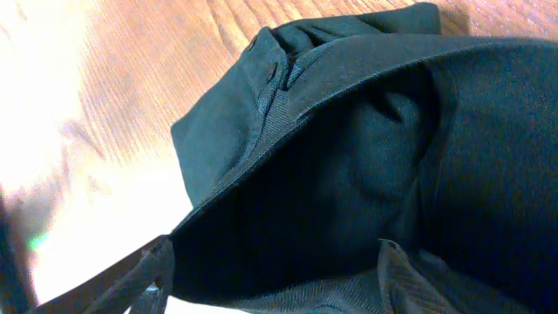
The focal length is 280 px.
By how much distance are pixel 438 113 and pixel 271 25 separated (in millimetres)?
153

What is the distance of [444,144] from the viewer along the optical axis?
148 mm

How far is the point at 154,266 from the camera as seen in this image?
81 millimetres

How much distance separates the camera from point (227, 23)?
0.839 ft

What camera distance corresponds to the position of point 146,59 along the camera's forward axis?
0.963 ft

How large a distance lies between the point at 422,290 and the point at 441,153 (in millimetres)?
97

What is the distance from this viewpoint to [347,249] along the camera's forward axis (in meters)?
0.159

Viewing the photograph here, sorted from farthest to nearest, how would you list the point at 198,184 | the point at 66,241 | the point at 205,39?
1. the point at 66,241
2. the point at 205,39
3. the point at 198,184

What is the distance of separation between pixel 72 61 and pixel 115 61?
7.8 centimetres

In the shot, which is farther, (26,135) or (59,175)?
(26,135)

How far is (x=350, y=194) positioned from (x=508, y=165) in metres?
0.075

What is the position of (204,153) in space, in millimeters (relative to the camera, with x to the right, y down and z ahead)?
(-48, -2, 189)

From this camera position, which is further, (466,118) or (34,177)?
(34,177)

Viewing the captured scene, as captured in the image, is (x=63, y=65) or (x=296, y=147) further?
(x=63, y=65)

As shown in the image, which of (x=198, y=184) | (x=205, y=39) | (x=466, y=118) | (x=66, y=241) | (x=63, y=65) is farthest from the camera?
(x=63, y=65)

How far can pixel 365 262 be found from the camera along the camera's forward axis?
158 mm

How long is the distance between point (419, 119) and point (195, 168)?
0.142m

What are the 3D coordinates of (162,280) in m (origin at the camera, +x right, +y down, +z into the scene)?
(-0.035, 0.039, 0.088)

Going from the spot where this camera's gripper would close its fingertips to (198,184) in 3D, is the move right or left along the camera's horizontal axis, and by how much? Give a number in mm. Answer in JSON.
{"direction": "left", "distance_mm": 53}

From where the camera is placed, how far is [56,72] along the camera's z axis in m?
0.355

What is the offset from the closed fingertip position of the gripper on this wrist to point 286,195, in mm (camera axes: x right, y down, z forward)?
(6, -11, 71)

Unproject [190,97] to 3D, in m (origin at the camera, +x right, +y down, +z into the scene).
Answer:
(-0.081, -0.055, 0.266)

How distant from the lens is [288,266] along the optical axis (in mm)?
165

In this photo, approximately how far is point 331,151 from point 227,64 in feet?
0.471

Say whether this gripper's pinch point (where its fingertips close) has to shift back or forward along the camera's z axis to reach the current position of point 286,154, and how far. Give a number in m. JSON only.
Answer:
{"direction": "forward", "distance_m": 0.068}

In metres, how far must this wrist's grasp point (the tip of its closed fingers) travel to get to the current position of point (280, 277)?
0.078

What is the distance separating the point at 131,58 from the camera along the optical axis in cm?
30.3
